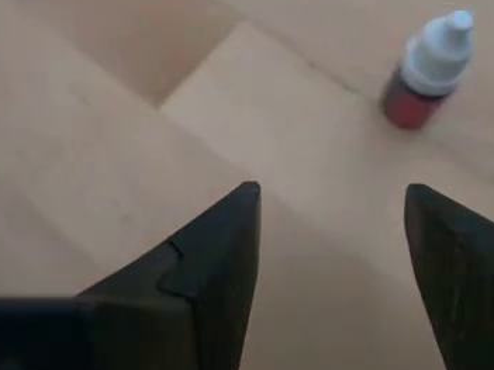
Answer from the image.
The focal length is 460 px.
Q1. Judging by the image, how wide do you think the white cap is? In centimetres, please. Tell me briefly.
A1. Width-wise, the white cap comes in at 1.7 cm.

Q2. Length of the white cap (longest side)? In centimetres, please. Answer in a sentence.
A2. The longest measurement of the white cap is around 2.5 cm.

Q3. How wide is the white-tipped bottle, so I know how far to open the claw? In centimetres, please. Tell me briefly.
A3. The white-tipped bottle has a width of 1.7 cm.

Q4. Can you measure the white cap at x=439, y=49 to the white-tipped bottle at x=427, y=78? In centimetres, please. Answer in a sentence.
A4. The actual distance between the white cap at x=439, y=49 and the white-tipped bottle at x=427, y=78 is close to 1.0 cm.

